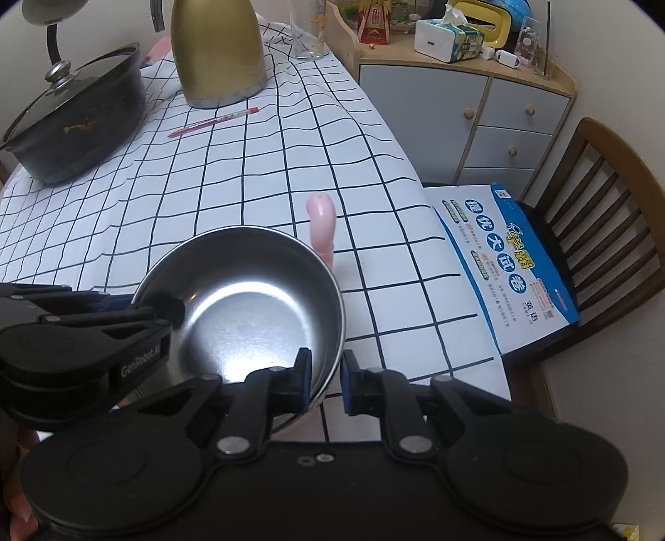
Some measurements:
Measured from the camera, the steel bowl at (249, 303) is 18.2 centimetres away.
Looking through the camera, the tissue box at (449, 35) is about 39.8 centimetres away.
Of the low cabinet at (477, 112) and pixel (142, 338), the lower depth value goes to pixel (142, 338).
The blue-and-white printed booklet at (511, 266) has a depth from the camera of 58.8 centimetres.
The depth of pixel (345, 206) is 28.1 centimetres.
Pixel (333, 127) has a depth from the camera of 34.2 centimetres.
